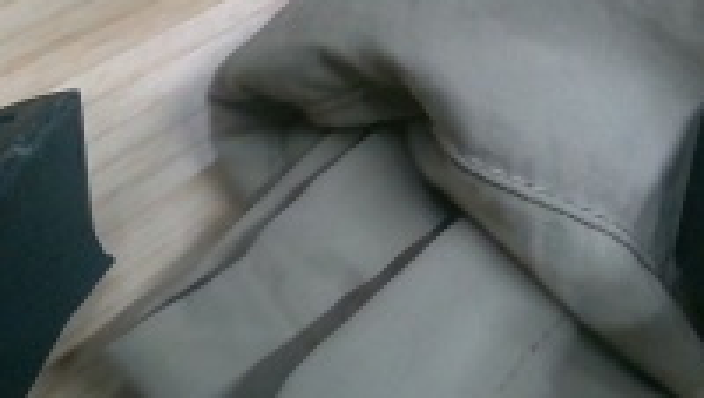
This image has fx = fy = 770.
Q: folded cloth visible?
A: yes
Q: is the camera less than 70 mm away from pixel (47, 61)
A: no
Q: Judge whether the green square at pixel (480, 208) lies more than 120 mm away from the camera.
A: This photo doesn't show any green square.
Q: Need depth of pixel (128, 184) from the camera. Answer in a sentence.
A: Its depth is about 96 mm.
